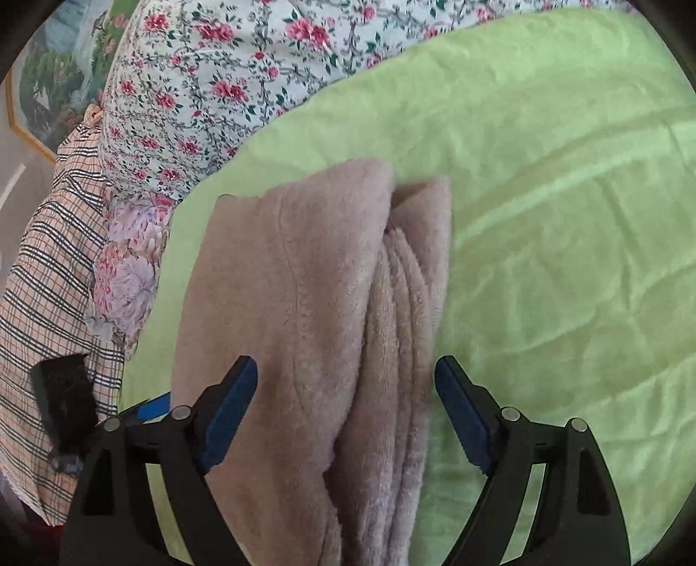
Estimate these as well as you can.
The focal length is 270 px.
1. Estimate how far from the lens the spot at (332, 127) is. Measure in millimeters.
I'd say 238 mm.
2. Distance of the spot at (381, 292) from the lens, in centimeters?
I'd estimate 12.1 cm.
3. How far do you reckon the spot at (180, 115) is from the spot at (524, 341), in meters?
The distance is about 0.483 m.
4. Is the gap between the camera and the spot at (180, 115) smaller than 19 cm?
no
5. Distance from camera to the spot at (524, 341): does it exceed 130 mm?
no
